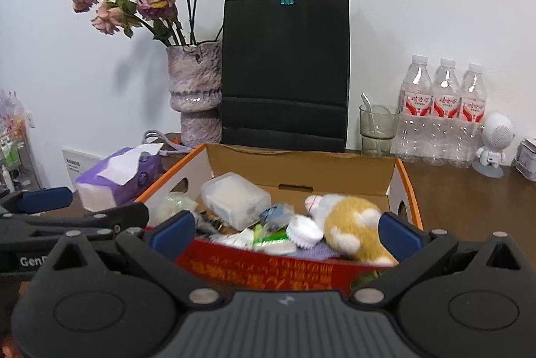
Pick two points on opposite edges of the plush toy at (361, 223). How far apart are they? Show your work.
True size ~ 5.9 cm
Edges: (329, 244), (380, 212)
Apparent size = sqrt((380 - 329)**2 + (244 - 212)**2) = 60 px
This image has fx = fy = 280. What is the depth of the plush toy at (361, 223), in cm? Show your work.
Depth = focal length * true size / apparent size = 280 * 5.9 / 60 = 27.5 cm
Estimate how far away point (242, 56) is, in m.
0.528
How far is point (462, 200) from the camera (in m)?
0.428
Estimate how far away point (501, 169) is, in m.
0.507
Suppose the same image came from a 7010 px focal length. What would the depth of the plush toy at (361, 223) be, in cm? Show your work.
Depth = focal length * true size / apparent size = 7010 * 5.9 / 60 = 689.3 cm
